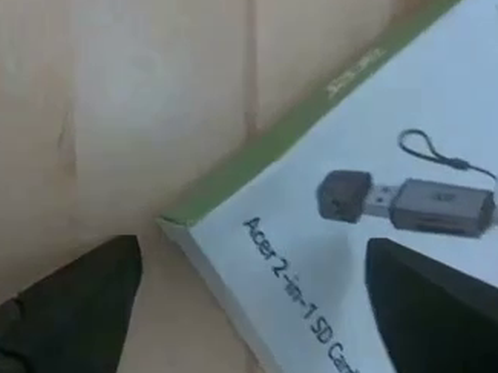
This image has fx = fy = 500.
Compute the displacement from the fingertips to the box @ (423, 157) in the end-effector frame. 38 millimetres to the right, 20 millimetres up and 7 millimetres forward to reach the box @ (423, 157).
